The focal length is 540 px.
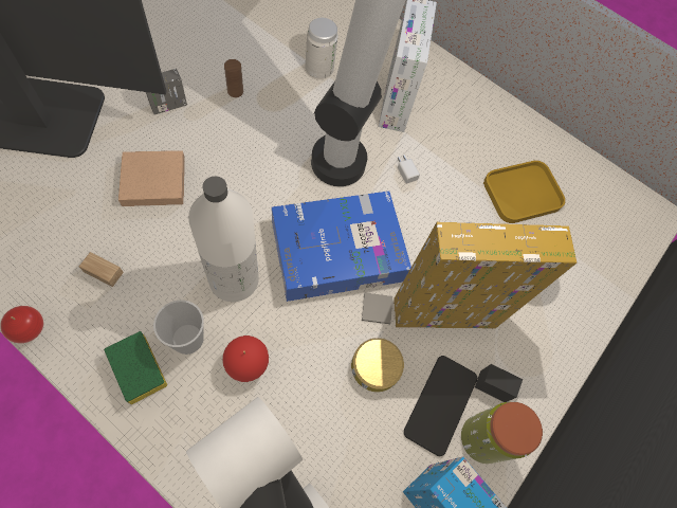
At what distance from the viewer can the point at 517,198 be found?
1087 millimetres

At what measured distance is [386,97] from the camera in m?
1.049

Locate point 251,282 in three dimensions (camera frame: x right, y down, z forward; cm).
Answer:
(-14.6, 4.7, 90.2)

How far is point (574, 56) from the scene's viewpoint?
3.417 ft

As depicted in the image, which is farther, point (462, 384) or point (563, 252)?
point (462, 384)

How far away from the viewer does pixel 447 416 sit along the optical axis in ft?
2.911

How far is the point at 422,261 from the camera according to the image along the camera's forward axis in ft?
2.543

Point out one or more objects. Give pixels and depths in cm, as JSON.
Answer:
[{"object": "box", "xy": [407, 64], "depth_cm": 96.2}, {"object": "block", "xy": [498, 383], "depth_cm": 87.4}, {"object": "charger", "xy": [408, 170], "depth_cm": 106.6}]

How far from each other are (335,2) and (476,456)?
3.379ft

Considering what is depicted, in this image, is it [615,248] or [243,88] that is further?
[243,88]

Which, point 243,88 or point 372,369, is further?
point 243,88

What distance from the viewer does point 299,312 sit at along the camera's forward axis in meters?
0.945

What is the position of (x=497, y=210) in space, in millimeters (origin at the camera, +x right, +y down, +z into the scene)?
(315, -87, 1067)

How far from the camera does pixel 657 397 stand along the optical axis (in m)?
0.757

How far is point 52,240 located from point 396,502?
73.3 cm

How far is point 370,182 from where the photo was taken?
1.072m

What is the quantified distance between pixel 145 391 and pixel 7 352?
3.518 feet

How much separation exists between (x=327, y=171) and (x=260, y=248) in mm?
195
